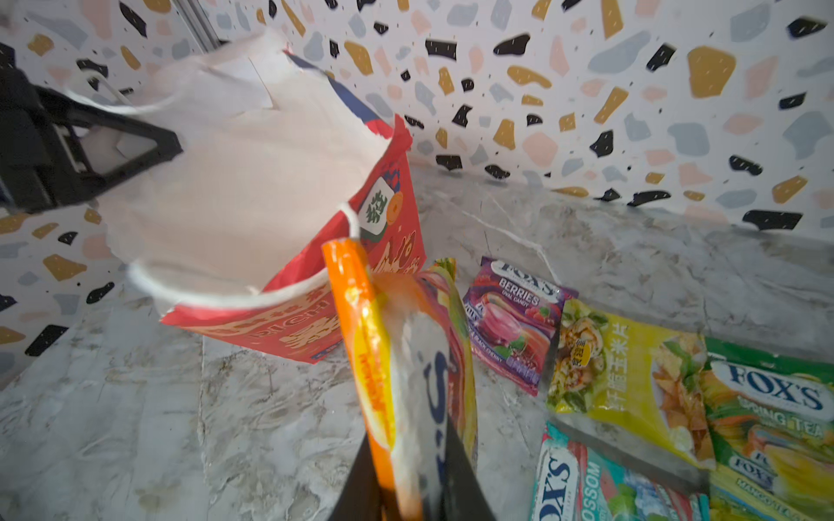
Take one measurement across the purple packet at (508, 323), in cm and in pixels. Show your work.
Physical size ≈ 13.0 cm
Endpoints: (491, 367), (529, 274)
Size in pixels = sqrt((529 - 491)^2 + (367 - 274)^2) = 100 px
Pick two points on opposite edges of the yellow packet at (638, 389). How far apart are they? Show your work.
Physical size ≈ 11.0 cm
Endpoints: (627, 428), (657, 326)
Size in pixels = sqrt((657 - 627)^2 + (428 - 326)^2) = 106 px
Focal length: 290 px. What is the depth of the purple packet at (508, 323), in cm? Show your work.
Distance = focal length * physical size / size in pixels = 290 * 13.0 / 100 = 37.7 cm
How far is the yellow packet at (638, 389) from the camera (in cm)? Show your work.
Distance = focal length * physical size / size in pixels = 290 * 11.0 / 106 = 30.1 cm
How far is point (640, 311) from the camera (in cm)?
38.1
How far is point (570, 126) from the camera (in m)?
0.458
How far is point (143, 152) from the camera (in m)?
0.228
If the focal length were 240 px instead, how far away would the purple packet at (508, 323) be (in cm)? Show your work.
Distance = focal length * physical size / size in pixels = 240 * 13.0 / 100 = 31.2 cm
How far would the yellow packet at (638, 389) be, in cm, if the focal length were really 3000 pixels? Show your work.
Distance = focal length * physical size / size in pixels = 3000 * 11.0 / 106 = 311.3 cm
